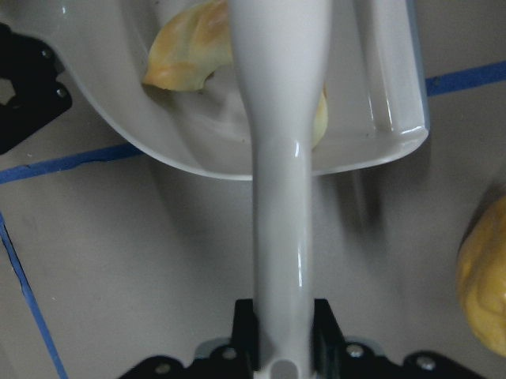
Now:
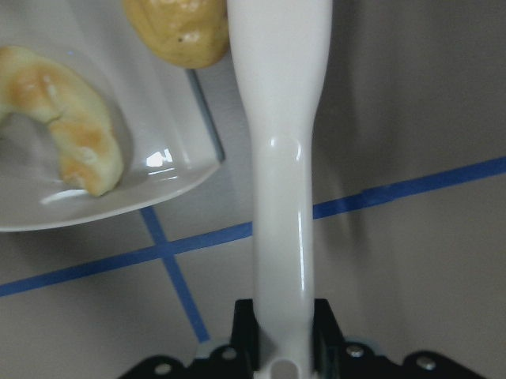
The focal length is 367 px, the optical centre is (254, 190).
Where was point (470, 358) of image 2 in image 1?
out of view
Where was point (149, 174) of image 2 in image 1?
hidden
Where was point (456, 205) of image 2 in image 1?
out of view
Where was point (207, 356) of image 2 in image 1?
on the gripper
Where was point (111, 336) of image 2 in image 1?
out of view
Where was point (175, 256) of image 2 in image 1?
out of view
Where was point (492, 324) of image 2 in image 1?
out of view
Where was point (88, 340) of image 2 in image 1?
out of view
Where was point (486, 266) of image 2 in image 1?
out of view
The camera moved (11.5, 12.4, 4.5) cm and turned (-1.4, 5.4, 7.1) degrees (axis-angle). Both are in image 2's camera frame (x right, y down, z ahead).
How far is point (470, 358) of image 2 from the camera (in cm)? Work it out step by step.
In image 1: out of view, so can't triangulate
Depth ≈ 25.3 cm
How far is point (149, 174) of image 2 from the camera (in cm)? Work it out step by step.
In image 1: hidden, so can't triangulate
Depth ≈ 23.0 cm
